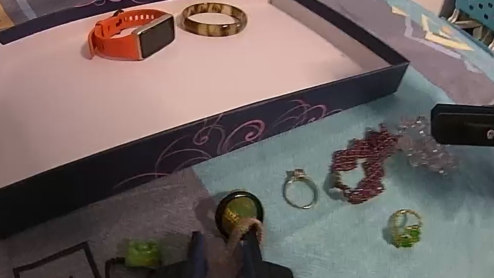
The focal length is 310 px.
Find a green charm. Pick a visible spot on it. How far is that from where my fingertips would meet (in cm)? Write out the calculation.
Where the fingertips would meet: pixel (221, 244), depth ≈ 13.1 cm
Green charm: pixel (143, 253), depth ≈ 11.8 cm
Ahead = object depth − fingertip depth = 11.8 − 13.1 = -1.3 cm
Right of the fingertips ≈ -3.2 cm
Down from the fingertips ≈ 0.1 cm
Total distance = √(ahead² + right² + down²) = √((-1.3)² + (-3.2)² + 0.1²) = 3.5 cm
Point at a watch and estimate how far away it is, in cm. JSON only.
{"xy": [154, 32], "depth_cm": 20.8}
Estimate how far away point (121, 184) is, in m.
0.138
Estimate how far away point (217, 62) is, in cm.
22.0
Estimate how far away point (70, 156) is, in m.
0.153
